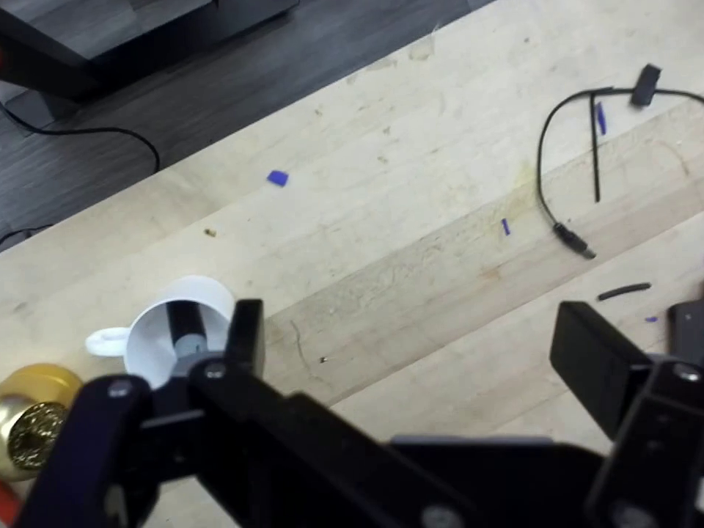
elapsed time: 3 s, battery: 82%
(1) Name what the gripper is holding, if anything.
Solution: nothing clearly held
(2) So how far away from us is the spot at 185,322 in this picture?
Solution: approx. 350mm
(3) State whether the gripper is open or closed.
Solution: open
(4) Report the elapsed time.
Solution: 3 s
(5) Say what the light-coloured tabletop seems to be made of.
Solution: wood
